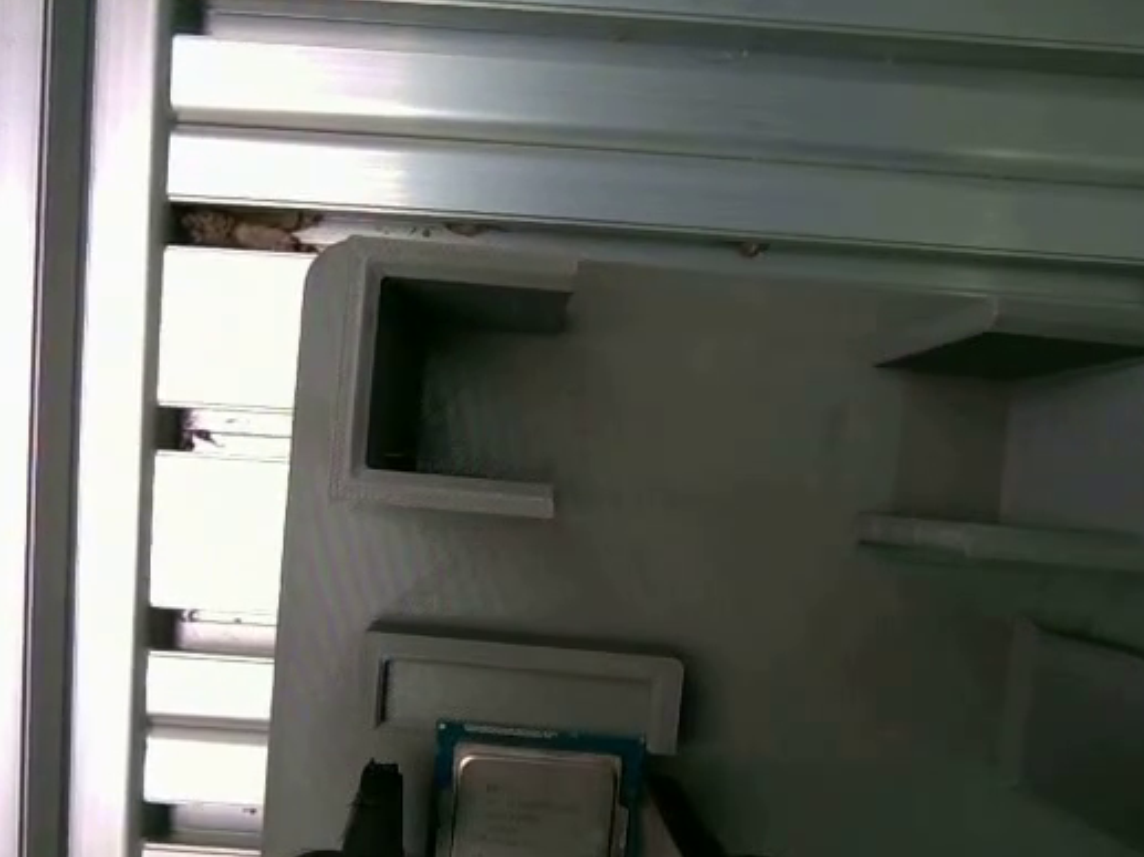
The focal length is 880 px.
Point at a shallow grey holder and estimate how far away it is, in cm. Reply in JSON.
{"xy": [1049, 410], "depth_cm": 15.2}
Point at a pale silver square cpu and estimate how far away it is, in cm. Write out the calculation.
Pixel: (527, 853)
Opposite edges: (447, 828), (619, 843)
Size in the image = √((619 - 447)² + (843 - 828)²) = 173 px
Actual size ≈ 3.1 cm
Distance = focal length · actual size / size in the image = 880 · 3.1 / 173 = 15.8 cm
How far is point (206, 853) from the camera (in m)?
0.178
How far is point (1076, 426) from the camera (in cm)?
14.6
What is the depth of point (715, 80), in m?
0.169
